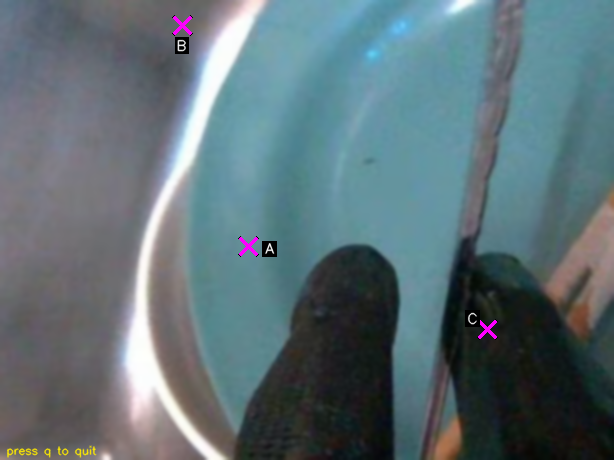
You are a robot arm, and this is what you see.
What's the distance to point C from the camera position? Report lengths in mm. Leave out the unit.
77
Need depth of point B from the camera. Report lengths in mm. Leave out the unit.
320
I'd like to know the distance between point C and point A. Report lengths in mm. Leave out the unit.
134
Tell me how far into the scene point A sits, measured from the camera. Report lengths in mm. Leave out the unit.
205
